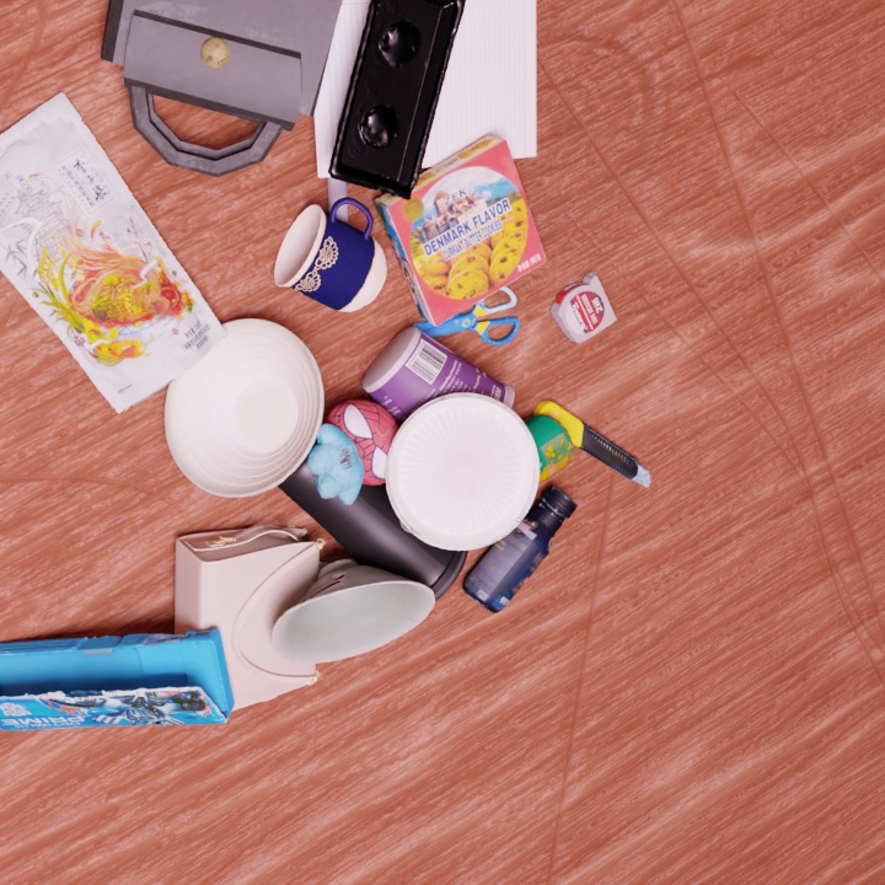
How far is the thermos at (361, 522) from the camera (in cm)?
119.6
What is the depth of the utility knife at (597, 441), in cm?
130.4
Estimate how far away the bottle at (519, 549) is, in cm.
128.8
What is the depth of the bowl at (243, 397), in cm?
111.5
